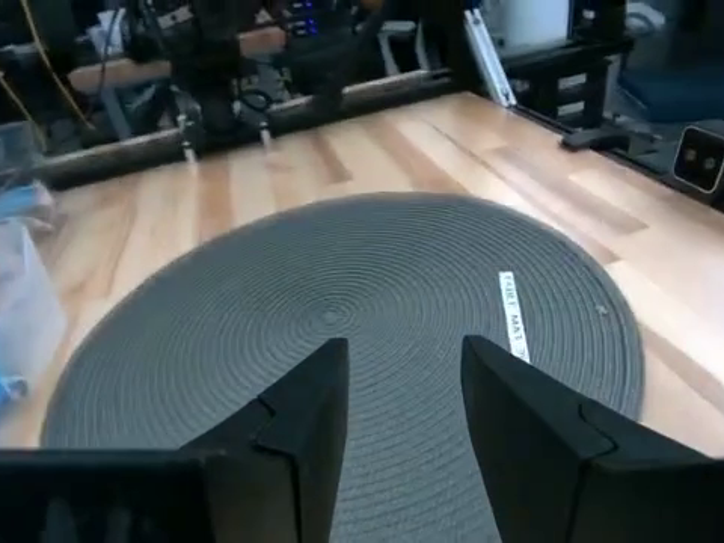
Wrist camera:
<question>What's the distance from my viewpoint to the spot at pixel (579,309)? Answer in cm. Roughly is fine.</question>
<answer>Roughly 31 centimetres.</answer>
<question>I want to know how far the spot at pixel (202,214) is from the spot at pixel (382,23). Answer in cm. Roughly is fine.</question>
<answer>Close to 37 centimetres.</answer>
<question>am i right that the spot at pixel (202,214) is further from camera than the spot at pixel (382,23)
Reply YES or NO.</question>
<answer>NO</answer>
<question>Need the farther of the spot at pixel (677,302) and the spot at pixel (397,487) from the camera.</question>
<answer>That would be the spot at pixel (677,302).</answer>
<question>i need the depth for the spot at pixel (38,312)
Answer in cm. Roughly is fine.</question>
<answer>35 centimetres from the camera.</answer>
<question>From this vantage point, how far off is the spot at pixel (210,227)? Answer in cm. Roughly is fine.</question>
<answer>About 49 centimetres from the camera.</answer>
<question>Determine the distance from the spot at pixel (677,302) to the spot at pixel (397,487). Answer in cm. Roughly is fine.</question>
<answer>approx 21 centimetres</answer>
